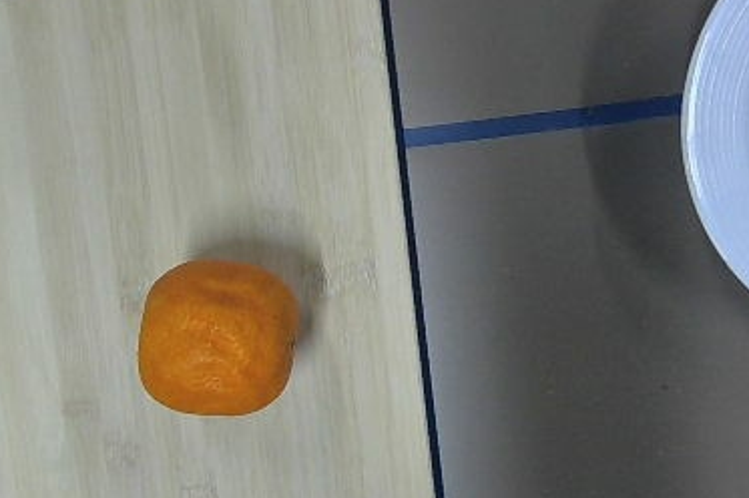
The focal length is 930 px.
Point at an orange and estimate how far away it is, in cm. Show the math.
Location: (219, 336)
Edges: (141, 327), (295, 349)
Span in pixels = sqrt((295 - 141)^2 + (349 - 327)^2) = 156 px
True span ≈ 7.0 cm
Distance from the camera = focal length * true span / span in pixels = 930 * 7.0 / 156 = 41.7 cm
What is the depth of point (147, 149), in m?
0.476
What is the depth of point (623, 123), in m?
0.476
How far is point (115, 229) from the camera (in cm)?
48.1
